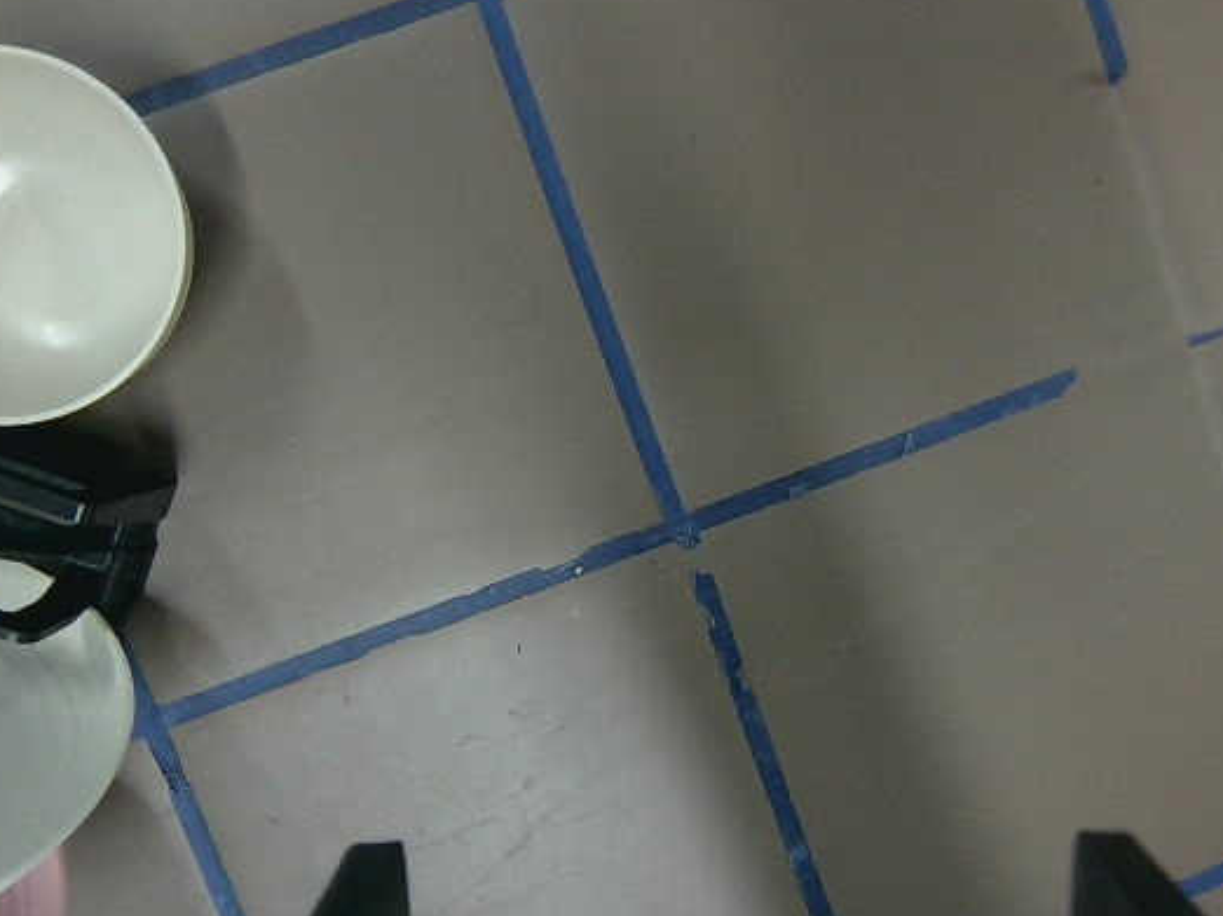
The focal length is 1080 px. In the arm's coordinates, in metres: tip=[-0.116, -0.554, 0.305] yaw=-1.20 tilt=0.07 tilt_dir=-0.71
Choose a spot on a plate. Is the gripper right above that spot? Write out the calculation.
Plate: pixel (8, 729)
Going straight down, the gripper lands at: (633, 553)
Error right in the image ≈ -0.233 m
Error up in the image ≈ -0.052 m
Image right, in the arm's axes = (cos(yaw), sin(yaw)) = (cos(-1.20), sin(-1.20)) = (0.362, -0.932)
Image up, in the arm's axes = (-sin(yaw), cos(yaw)) = (0.932, 0.362)
Move = error right × image right + error up × image up = -0.233 × (0.362, -0.932) + (-0.052) × (0.932, 0.362) = (-0.133, 0.198) m
Target = tip + move = (-0.116, -0.554) + (-0.133, 0.198) = (-0.249, -0.356) m
Length of the move = √((-0.133)² + 0.198²) = 0.239 m
Lined up (within 0.02 m)? 0.239 ≥ 0.02, so no
